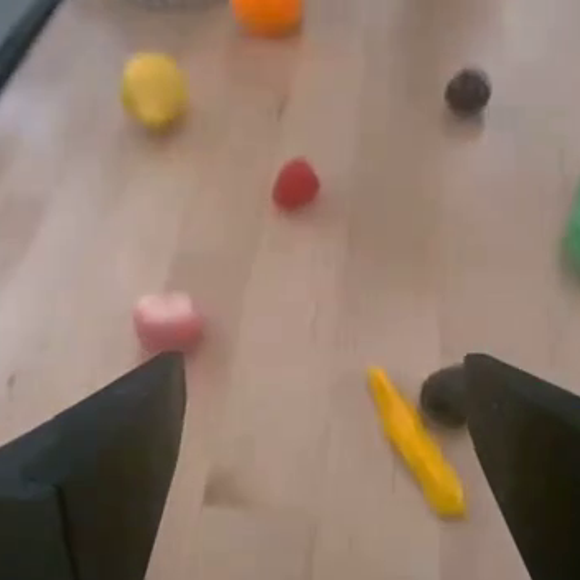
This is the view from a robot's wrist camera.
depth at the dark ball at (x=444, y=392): 21 cm
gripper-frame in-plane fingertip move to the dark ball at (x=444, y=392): right 5 cm / down 6 cm
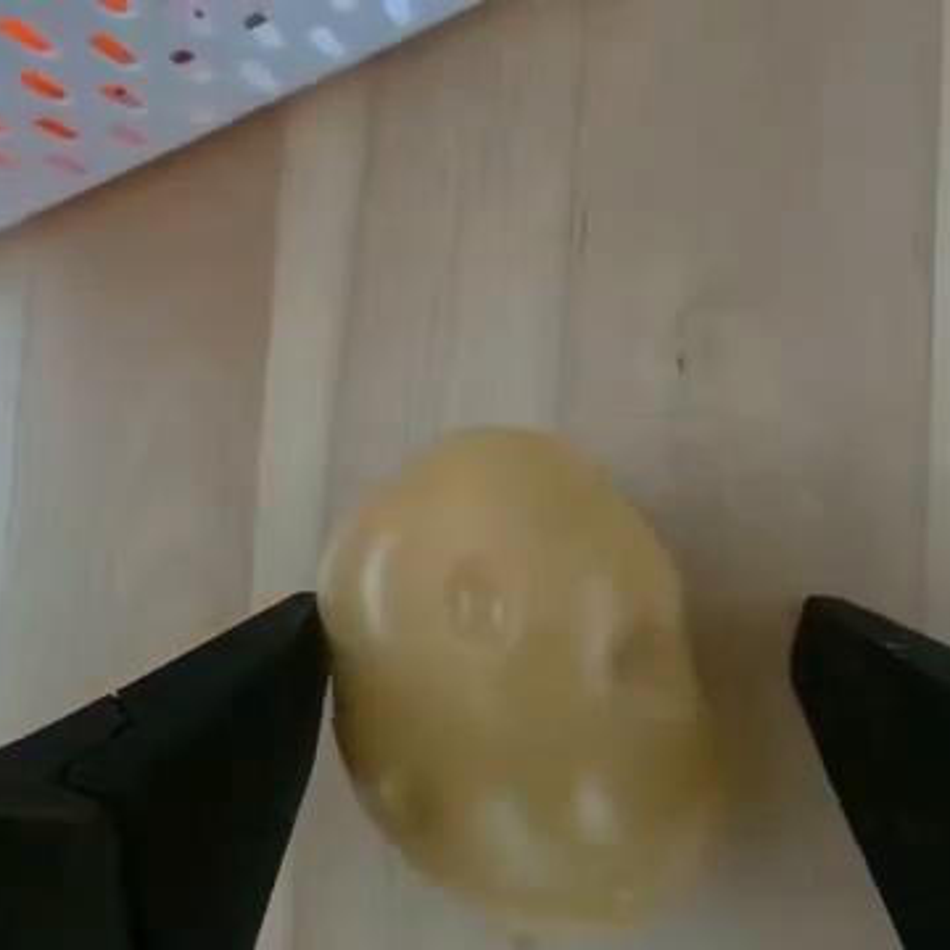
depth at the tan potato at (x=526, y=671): 9 cm
